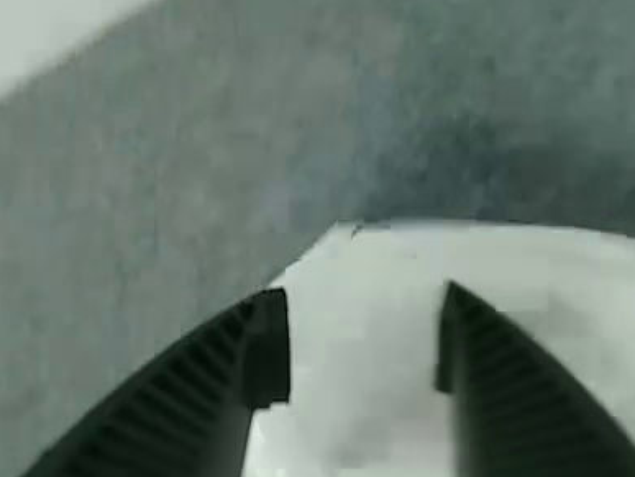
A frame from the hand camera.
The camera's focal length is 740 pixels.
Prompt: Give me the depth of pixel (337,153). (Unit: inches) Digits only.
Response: 15

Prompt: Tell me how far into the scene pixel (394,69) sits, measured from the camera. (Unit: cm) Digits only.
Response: 38

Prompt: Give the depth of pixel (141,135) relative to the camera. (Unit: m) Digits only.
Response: 0.40

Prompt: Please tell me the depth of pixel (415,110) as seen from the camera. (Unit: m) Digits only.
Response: 0.37

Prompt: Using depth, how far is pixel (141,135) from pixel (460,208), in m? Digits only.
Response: 0.18

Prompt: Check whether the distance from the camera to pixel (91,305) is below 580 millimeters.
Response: Yep

